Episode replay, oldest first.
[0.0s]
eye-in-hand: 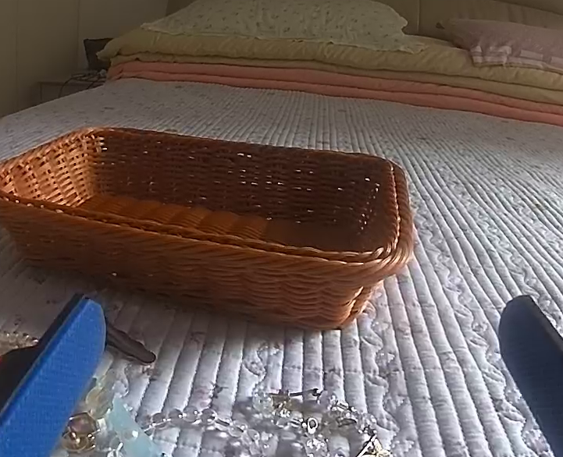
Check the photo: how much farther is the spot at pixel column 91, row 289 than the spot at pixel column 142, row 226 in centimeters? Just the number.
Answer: 4.6
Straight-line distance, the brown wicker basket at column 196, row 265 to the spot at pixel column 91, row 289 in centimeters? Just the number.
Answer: 9.1
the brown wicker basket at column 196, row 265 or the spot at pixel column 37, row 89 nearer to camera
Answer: brown wicker basket at column 196, row 265
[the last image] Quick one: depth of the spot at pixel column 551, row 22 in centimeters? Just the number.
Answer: 151.4
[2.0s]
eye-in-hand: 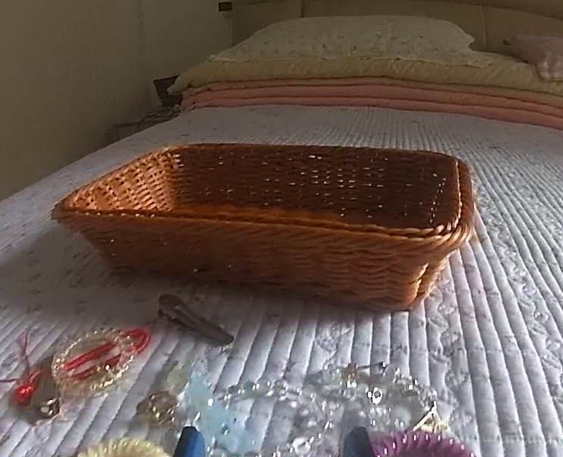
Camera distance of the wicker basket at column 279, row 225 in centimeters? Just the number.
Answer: 25.4
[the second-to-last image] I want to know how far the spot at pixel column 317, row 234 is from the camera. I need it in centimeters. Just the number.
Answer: 38.2
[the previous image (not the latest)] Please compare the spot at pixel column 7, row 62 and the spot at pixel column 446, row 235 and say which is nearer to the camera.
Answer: spot at pixel column 446, row 235
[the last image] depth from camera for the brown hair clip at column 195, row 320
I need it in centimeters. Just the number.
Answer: 27.0
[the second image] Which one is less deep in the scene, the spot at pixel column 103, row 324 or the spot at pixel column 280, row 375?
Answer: spot at pixel column 280, row 375
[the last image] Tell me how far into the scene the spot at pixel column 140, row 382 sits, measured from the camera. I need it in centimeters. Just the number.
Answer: 23.1
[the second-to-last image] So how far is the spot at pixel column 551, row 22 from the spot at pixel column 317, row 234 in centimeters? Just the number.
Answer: 170.2
